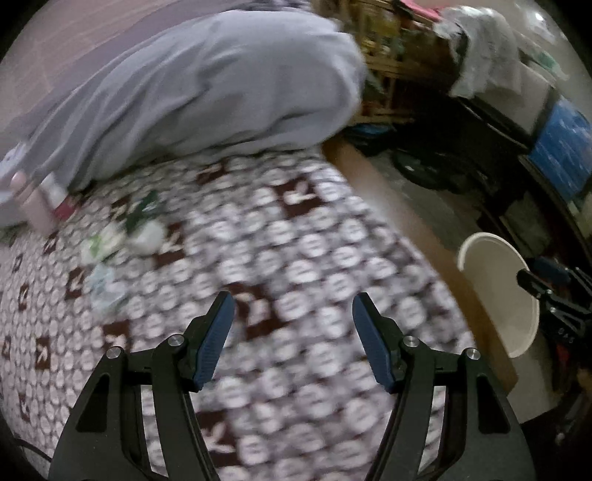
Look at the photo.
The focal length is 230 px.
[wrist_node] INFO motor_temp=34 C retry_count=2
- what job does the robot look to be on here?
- probably clearing litter off a bed
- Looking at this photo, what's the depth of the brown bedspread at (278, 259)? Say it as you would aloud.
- twenty-three centimetres
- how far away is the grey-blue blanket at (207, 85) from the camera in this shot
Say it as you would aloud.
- twenty-one centimetres
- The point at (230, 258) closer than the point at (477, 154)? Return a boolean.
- true
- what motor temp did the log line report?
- The log line reports a motor temp of 34 C.
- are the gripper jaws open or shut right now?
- The jaws are open with nothing between them.
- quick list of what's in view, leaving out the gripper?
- patterned bedspread, grey-blue bedding, bottles, crumpled wrappers, white bin
